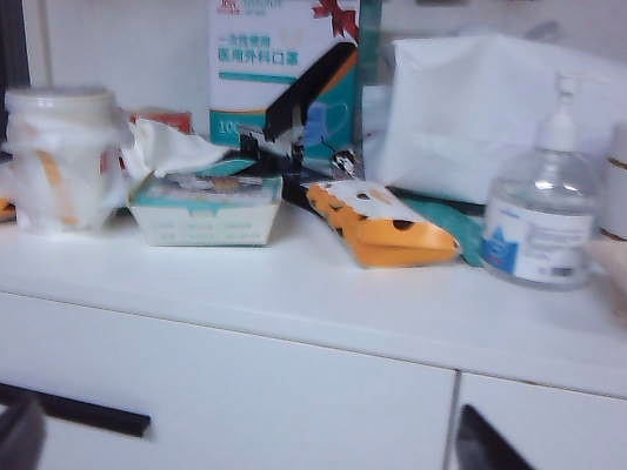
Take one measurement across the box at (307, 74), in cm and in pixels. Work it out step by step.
Actual size ≈ 25.7 cm
Opposite edges: (209, 73), (375, 76)
Apparent size = √((375 − 209)² + (76 − 73)²) = 166 px
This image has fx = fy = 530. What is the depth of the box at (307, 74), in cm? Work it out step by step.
Distance = focal length × actual size / apparent size = 530 × 25.7 / 166 = 82.1 cm
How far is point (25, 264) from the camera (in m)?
0.428
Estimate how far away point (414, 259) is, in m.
0.441
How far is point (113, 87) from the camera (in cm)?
105.6
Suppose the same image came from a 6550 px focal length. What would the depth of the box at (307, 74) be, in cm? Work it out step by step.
Distance = focal length × actual size / apparent size = 6550 × 25.7 / 166 = 1014.1 cm
